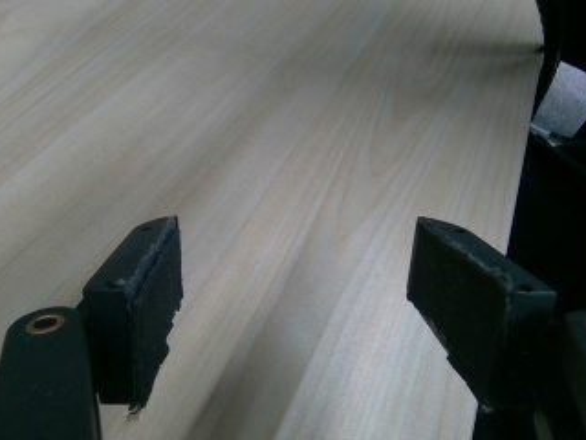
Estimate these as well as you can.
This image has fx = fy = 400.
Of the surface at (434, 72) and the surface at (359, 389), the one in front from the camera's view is the surface at (359, 389).
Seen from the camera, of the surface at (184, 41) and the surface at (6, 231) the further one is the surface at (184, 41).
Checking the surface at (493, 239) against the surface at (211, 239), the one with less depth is the surface at (211, 239).
